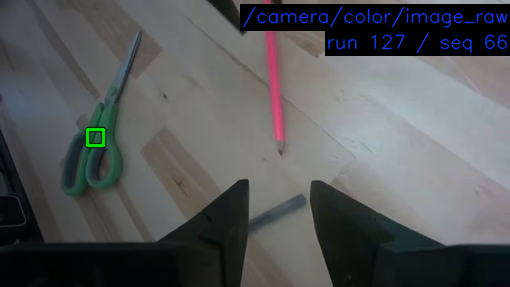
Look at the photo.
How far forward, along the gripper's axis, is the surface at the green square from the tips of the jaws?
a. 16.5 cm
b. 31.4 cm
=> a.
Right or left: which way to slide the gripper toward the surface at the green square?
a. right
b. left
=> b.
